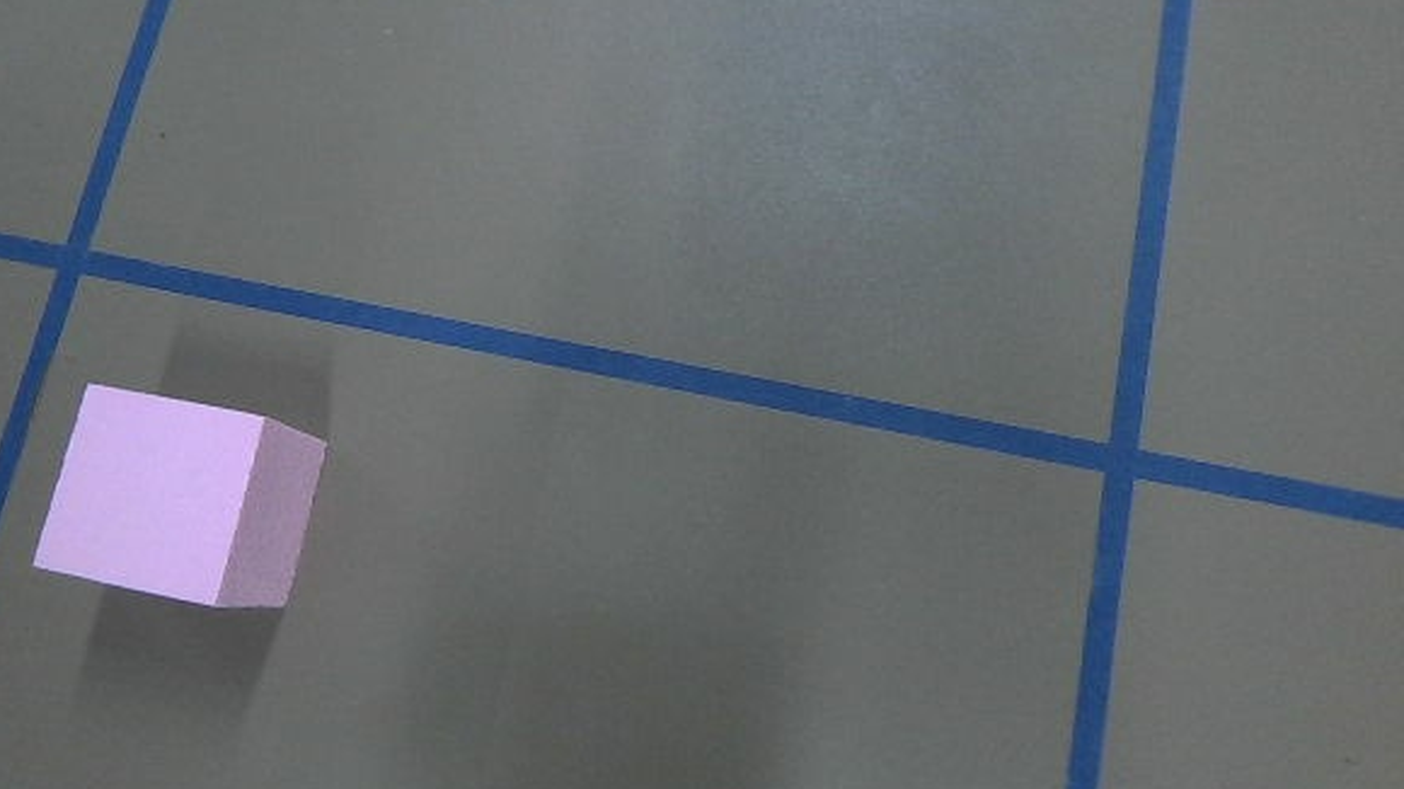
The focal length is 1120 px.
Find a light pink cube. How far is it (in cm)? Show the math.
Position in the image: (170, 494)
Edge pixels: (62, 470), (306, 531)
Size in the image = sqrt((306 - 62)^2 + (531 - 470)^2) = 252 px
True size ≈ 8.3 cm
Depth = focal length * true size / size in the image = 1120 * 8.3 / 252 = 36.9 cm
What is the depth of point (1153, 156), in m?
0.41
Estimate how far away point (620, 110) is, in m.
0.43
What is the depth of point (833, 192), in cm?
41.9
